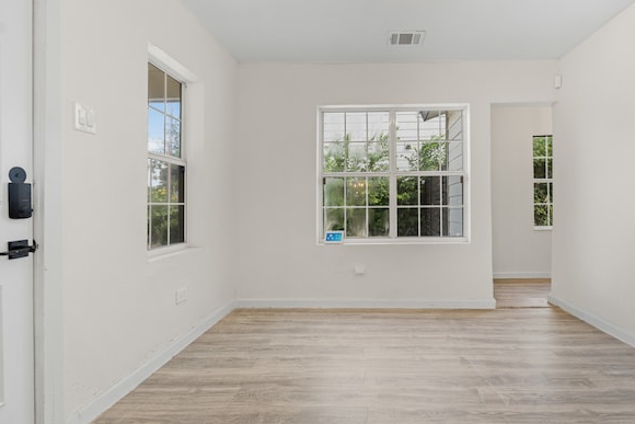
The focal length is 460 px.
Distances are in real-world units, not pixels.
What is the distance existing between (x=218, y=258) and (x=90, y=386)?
2.11 meters

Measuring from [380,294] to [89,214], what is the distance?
3338 mm

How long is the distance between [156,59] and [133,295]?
66.9 inches

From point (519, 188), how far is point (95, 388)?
245 inches

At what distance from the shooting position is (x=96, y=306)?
239 centimetres

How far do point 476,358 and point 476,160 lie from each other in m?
2.33

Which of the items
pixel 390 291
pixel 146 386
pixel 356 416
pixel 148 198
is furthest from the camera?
pixel 390 291

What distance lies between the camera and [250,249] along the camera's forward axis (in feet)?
16.4

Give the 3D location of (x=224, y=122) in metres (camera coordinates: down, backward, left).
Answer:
(-0.89, -4.54, 0.92)

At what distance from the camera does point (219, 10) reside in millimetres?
3631

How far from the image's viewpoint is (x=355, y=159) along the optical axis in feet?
16.9

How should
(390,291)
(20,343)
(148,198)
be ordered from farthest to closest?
1. (390,291)
2. (148,198)
3. (20,343)

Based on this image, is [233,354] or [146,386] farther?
[233,354]

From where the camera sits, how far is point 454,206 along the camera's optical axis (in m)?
5.06

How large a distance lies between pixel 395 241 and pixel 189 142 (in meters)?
2.44

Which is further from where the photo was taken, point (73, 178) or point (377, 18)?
point (377, 18)

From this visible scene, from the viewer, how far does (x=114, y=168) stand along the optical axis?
2.57 meters

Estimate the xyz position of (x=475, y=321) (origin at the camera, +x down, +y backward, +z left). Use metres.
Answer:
(1.04, -4.33, -1.50)

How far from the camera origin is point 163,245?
3.57 metres

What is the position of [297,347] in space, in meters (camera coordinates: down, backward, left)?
(1.05, -3.53, 0.16)

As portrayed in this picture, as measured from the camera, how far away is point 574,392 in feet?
8.61

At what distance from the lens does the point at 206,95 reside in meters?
4.00

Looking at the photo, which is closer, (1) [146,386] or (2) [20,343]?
(2) [20,343]
